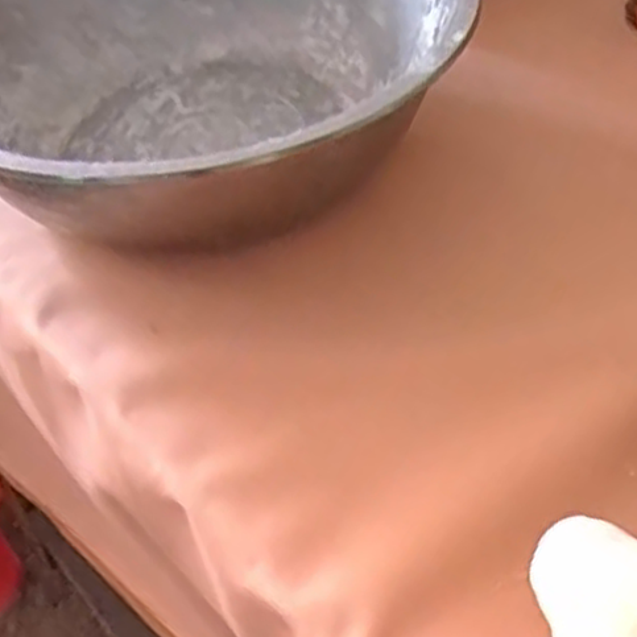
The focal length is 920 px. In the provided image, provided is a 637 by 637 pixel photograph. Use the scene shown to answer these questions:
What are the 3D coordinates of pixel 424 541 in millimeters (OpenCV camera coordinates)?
(43, 92, 384)

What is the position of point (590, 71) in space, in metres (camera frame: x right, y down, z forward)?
(0.180, -0.163, 0.604)

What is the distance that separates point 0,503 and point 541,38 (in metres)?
0.853

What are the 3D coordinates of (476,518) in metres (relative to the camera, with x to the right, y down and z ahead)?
(0.066, 0.084, 0.390)

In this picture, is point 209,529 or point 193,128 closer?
point 209,529

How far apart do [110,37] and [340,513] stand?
430 millimetres

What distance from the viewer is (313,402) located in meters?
0.438

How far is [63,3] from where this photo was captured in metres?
0.643

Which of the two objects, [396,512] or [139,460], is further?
[139,460]

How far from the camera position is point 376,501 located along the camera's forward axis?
399 mm

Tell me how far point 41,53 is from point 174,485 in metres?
0.373

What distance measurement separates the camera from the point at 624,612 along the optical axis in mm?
285

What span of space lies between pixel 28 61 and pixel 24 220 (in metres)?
0.156

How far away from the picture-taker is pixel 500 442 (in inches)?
16.37

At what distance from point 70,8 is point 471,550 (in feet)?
1.577

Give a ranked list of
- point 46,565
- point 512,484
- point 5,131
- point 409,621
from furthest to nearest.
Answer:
point 46,565 > point 5,131 > point 512,484 > point 409,621

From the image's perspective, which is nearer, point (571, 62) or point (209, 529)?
point (209, 529)

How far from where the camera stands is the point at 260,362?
0.461 meters

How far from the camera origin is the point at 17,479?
2.803ft

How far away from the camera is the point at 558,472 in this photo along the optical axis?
1.323 ft

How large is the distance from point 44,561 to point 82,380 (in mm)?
783

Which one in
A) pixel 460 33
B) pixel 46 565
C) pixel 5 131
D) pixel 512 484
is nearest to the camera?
pixel 512 484

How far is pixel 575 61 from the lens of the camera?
2.031 feet
